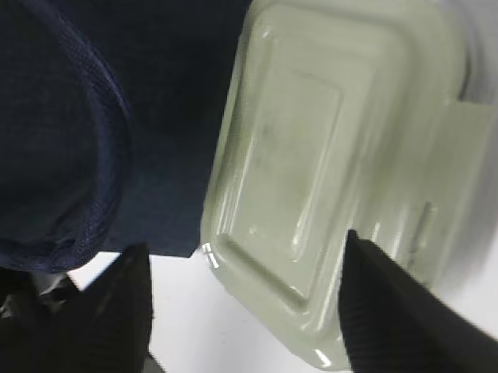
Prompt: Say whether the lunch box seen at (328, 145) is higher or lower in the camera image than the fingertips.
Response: In the camera image, the lunch box seen at (328, 145) appears higher than the fingertips.

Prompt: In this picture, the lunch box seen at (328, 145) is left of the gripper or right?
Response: Measured against the claw, the lunch box seen at (328, 145) lies right.

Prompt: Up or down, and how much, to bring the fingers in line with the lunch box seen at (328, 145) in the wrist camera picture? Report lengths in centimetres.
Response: Measured in the wrist cam image, the lunch box seen at (328, 145)'s vertical distance from the end effector's aim line is 0.9 centimeters up.

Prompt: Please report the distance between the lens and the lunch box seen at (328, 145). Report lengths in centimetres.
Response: The range from the camera to the lunch box seen at (328, 145) is 17.2 centimeters.

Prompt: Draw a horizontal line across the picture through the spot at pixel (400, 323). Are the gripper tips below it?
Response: No.

